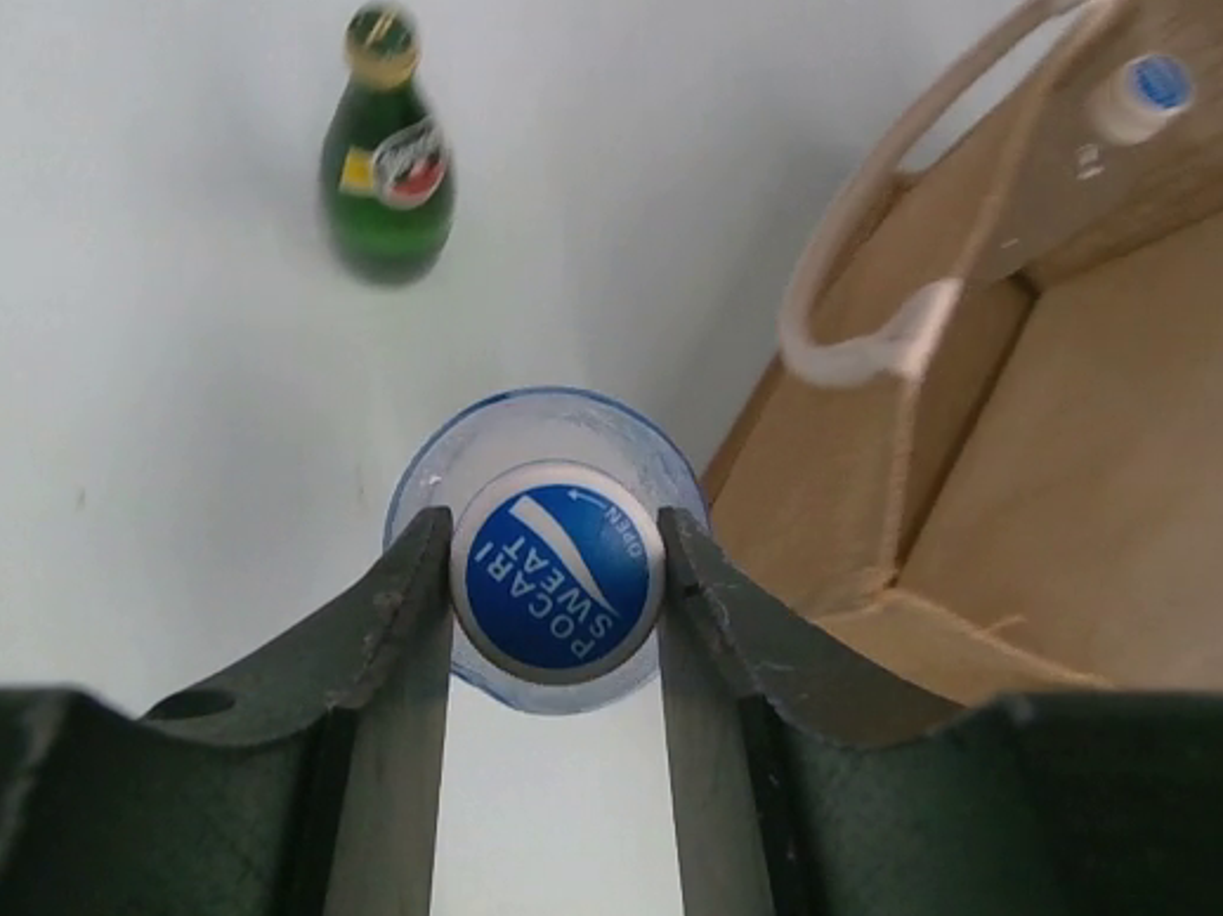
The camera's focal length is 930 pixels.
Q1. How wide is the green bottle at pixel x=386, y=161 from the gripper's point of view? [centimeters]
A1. 5.1 cm wide.

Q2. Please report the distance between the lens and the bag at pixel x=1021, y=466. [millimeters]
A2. 501 mm or so.

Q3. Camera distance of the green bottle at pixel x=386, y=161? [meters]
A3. Around 0.404 m.

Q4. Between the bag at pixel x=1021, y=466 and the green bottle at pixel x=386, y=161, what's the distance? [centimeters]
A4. Straight line: 36.8 cm.

